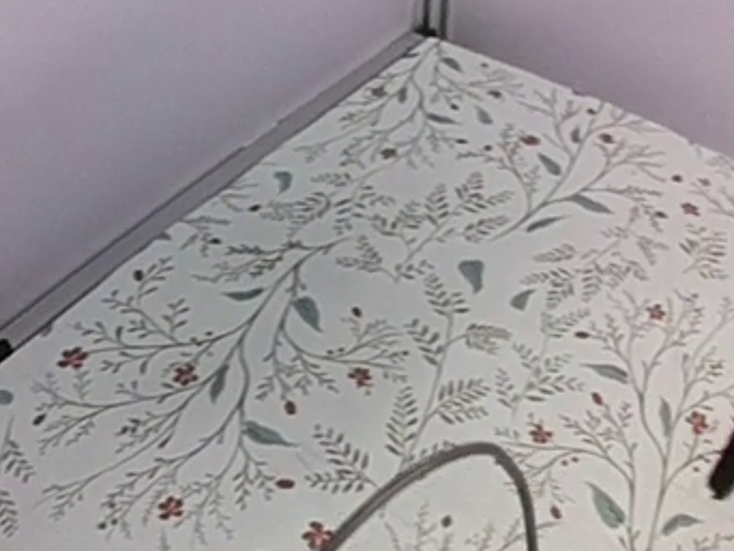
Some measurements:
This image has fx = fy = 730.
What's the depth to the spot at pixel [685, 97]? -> Roughly 66.6 centimetres.
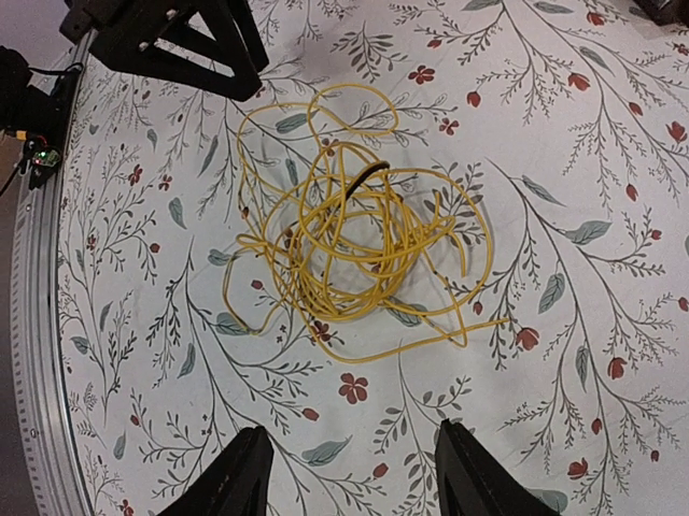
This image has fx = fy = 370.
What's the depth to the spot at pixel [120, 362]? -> Roughly 24.1 centimetres.
